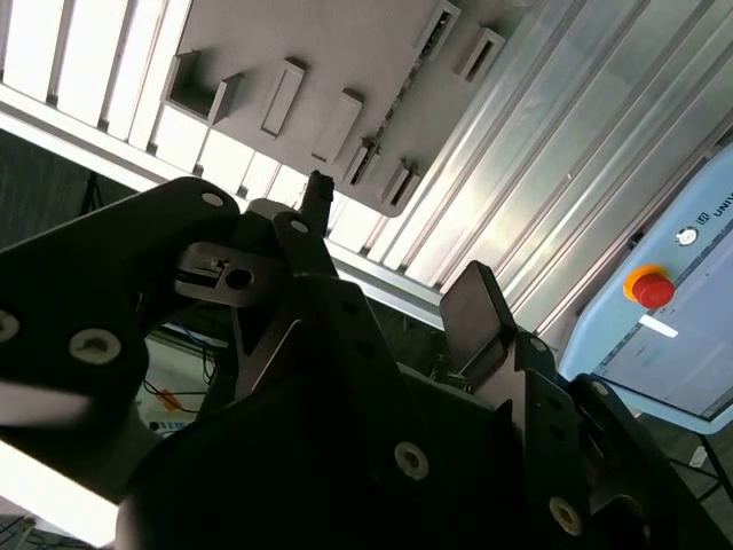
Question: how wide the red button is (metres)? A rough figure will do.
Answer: 0.03 m

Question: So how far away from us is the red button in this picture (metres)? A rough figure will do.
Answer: 0.37 m

